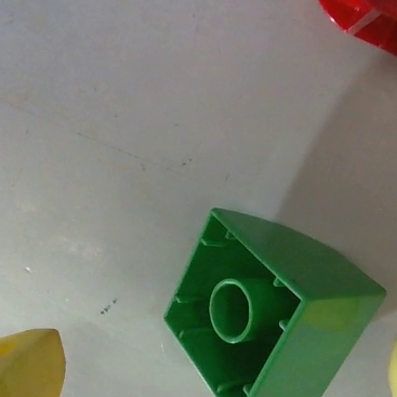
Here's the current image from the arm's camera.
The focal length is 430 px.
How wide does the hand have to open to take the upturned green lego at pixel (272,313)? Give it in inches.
Approximately 1.6 in.
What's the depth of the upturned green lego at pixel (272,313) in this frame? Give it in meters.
It's roughly 0.086 m from the lens.
